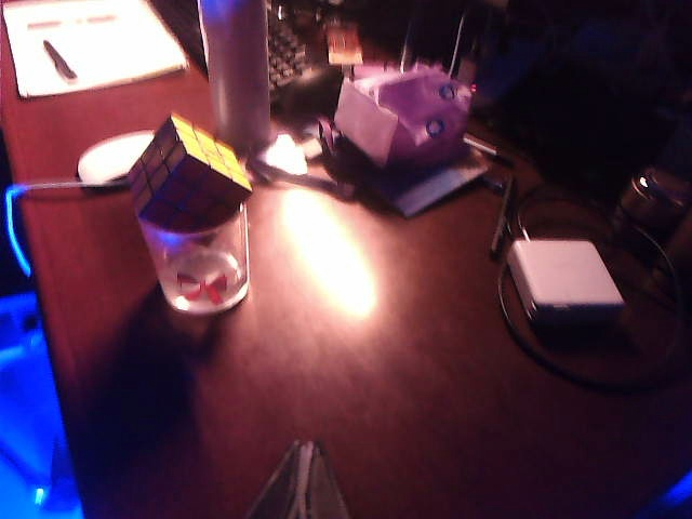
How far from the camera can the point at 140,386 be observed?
36.3 centimetres

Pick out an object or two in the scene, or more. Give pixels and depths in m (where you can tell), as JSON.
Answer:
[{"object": "bench", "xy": [357, 368], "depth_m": 0.388}, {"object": "glass cup", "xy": [201, 264]}]

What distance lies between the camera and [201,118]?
0.632m

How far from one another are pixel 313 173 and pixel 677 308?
392 millimetres

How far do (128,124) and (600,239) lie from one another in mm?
563

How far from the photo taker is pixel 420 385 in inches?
15.05

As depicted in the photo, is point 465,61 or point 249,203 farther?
point 465,61

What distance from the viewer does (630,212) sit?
505 millimetres

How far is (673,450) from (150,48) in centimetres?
79.5

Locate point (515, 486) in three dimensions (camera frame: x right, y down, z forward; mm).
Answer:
(110, 154, 334)

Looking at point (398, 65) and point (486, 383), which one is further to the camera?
point (398, 65)

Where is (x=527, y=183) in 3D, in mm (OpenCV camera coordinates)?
(208, -89, 586)

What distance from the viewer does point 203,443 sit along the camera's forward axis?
33.7 centimetres

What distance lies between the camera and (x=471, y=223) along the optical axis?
52.7 centimetres

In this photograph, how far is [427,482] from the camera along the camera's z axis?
0.331 m

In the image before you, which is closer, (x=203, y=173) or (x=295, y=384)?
(x=203, y=173)

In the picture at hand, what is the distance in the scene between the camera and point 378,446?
1.135 feet

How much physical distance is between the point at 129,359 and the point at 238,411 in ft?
0.320
